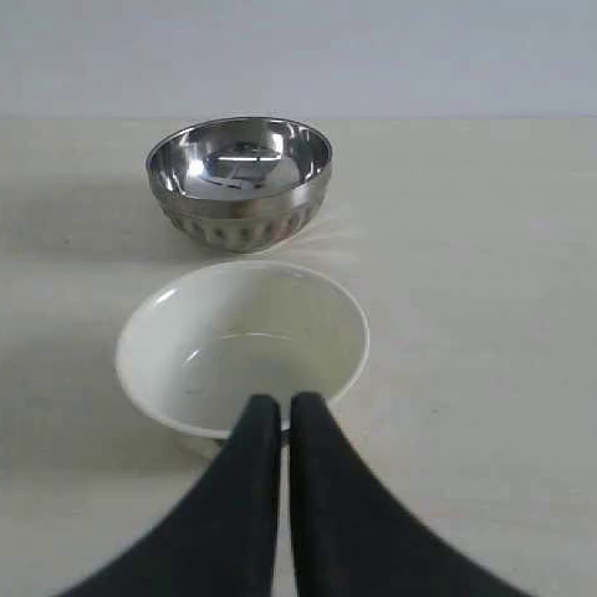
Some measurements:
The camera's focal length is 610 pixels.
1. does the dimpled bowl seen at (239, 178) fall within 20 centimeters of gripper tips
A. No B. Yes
A
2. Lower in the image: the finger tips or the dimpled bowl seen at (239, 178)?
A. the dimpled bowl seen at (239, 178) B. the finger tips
B
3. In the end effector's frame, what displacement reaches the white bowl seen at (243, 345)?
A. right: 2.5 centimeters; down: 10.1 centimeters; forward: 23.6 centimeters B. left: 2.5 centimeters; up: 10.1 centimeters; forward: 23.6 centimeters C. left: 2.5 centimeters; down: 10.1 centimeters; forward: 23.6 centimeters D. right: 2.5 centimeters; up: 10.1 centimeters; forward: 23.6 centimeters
C
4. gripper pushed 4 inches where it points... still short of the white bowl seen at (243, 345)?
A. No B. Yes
B
